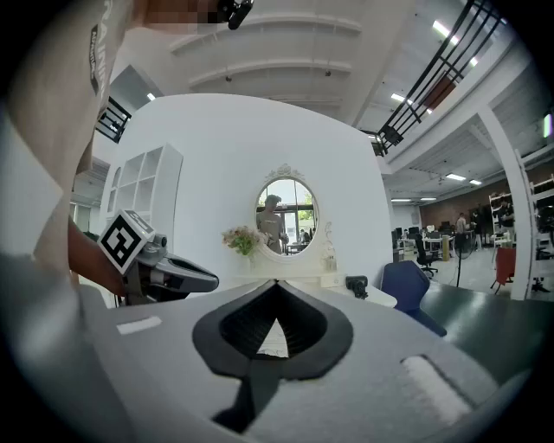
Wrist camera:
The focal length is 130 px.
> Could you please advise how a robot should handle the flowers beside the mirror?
Please grip them gently by the stems or base, so that the petals aren't crushed.
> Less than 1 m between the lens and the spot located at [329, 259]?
Yes
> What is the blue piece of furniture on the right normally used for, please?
Sitting on.
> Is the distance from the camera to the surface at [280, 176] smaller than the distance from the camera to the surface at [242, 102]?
Yes
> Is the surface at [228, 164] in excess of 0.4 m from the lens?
Yes
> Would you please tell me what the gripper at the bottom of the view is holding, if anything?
It doesn't appear to be holding anything.
